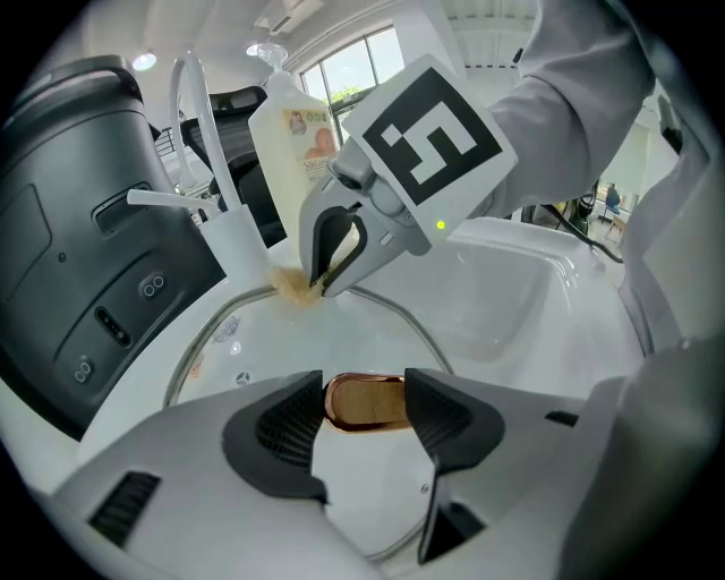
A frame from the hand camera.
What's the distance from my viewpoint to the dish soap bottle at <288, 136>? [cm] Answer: 14.5 centimeters
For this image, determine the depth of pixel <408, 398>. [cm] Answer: 8.9 centimeters
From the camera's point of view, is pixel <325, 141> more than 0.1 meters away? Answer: Yes
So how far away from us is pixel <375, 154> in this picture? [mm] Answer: 77 millimeters
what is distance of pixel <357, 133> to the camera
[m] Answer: 0.074 meters
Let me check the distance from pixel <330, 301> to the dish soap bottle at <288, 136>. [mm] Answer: 221 millimeters
